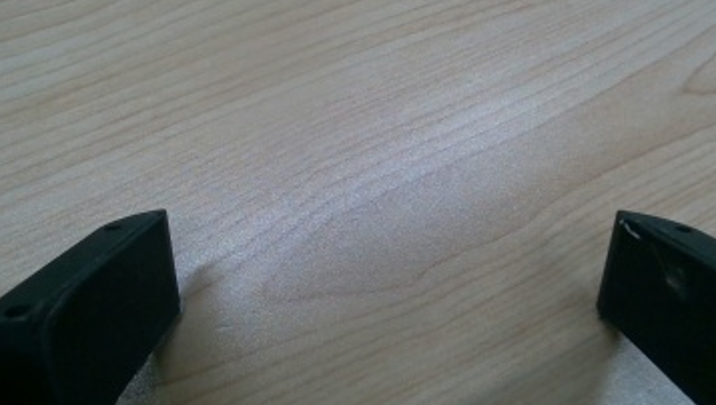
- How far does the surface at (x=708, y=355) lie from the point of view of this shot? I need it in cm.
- 6.8cm
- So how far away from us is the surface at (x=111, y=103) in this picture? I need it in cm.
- 12.4cm
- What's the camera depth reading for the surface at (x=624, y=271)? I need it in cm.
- 8.3cm
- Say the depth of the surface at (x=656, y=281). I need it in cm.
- 7.6cm
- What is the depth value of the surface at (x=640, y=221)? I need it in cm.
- 8.0cm
